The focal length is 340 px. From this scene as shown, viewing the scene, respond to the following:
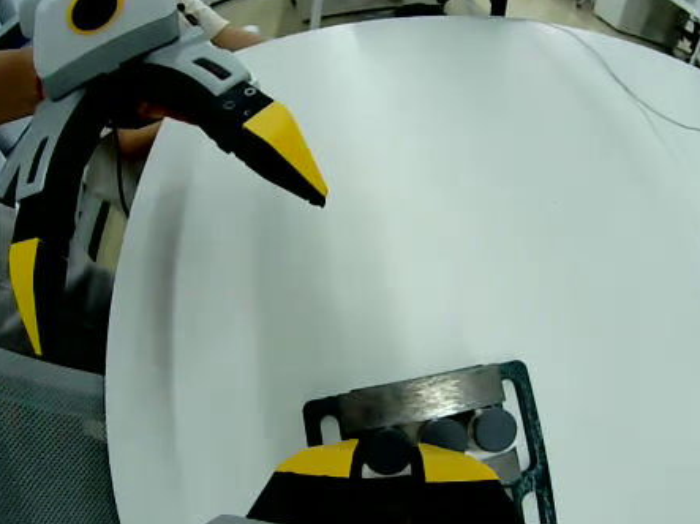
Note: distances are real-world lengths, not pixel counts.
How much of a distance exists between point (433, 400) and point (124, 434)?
0.780ft

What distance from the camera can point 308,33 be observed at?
42.5 cm

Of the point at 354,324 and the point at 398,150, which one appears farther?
the point at 398,150

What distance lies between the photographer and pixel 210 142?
32.5 cm

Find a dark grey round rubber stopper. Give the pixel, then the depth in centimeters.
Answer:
(386, 449), 11.3 centimeters

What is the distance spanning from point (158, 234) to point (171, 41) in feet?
0.616

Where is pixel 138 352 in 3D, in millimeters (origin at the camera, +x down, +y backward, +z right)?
(70, -226, -173)

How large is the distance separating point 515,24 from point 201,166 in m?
0.507

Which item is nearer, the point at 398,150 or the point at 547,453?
the point at 547,453

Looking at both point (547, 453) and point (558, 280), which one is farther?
point (558, 280)

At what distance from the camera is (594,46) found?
1.184ft

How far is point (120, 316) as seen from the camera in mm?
245

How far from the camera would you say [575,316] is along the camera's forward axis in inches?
7.52

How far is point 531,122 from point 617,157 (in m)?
0.099

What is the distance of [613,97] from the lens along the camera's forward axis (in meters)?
0.295

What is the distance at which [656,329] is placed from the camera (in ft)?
0.566

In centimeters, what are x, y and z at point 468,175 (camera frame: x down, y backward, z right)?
(-7.1, -25.5, 9.5)

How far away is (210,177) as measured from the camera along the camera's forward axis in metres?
0.299
